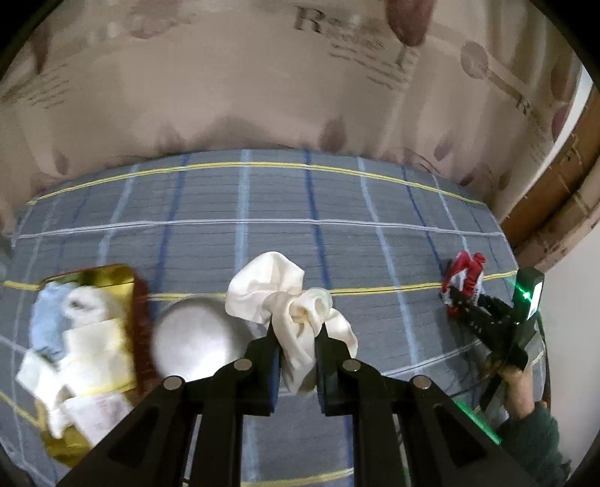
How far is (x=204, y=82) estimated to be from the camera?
0.23 meters

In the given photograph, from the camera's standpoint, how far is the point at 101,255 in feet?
0.78

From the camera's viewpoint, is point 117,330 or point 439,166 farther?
point 439,166

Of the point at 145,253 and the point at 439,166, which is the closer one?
the point at 145,253

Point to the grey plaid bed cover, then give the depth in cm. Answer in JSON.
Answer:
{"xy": [338, 202], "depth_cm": 35.2}

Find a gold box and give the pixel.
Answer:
[90, 360]

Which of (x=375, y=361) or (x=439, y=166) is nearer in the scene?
(x=375, y=361)

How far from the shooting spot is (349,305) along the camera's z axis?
0.891ft

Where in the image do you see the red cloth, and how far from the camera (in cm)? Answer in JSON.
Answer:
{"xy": [465, 270], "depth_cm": 28.4}

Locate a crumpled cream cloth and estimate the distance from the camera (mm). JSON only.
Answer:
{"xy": [293, 300], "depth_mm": 99}

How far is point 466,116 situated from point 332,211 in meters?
0.38

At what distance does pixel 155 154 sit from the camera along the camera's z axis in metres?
0.32

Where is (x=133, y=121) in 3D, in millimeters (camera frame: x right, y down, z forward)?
(-259, -218, 248)

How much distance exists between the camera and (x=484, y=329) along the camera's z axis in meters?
0.20

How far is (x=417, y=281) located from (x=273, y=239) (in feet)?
0.72

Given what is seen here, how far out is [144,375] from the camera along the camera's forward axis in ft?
0.53

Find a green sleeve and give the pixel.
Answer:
(533,438)

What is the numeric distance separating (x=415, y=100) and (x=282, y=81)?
0.23 meters

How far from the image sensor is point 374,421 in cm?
4.8

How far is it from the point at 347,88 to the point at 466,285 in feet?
1.16

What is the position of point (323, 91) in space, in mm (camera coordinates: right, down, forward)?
(41, -255, 282)

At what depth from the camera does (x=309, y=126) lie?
1.123 feet
